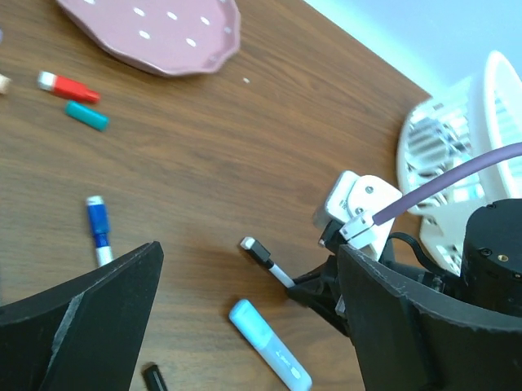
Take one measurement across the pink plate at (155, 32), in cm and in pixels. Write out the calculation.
Actual size ≈ 15.7 cm
Edge pixels: (90, 38), (240, 38)
Size in the image = 240 - 90 = 150 px
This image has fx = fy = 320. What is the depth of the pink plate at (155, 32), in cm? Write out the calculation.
Distance from the camera = focal length * actual size / size in the image = 320 * 15.7 / 150 = 33.5 cm
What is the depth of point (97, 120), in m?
0.26
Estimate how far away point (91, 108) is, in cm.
26.9
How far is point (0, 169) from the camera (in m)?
0.22
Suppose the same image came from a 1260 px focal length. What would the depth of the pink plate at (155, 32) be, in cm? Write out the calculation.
Distance from the camera = focal length * actual size / size in the image = 1260 * 15.7 / 150 = 131.9 cm
